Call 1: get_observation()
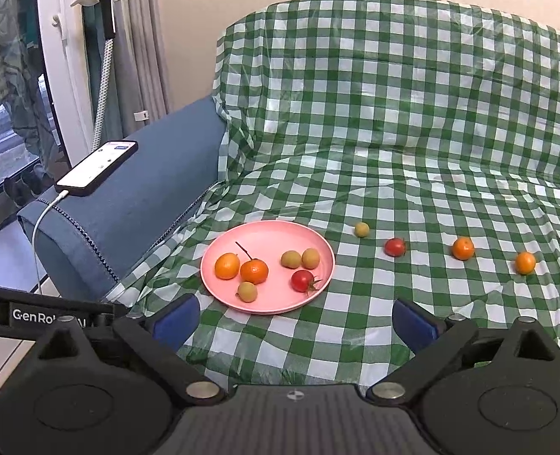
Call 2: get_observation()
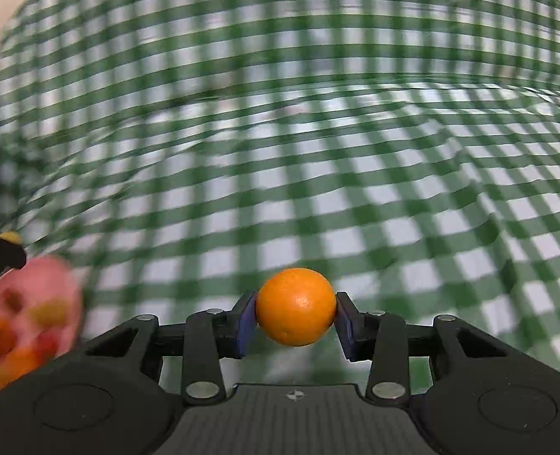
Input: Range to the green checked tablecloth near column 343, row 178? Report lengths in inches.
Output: 14.4 inches
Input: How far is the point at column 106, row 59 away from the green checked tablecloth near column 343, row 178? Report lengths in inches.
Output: 19.7 inches
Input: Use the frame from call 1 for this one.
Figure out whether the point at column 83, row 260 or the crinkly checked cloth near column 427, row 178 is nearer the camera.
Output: the point at column 83, row 260
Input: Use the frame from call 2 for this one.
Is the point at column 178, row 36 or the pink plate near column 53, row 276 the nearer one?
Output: the pink plate near column 53, row 276
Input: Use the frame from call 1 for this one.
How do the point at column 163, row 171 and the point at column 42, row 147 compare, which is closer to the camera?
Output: the point at column 163, row 171
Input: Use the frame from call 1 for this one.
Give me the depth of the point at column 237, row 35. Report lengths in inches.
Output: 29.8 inches
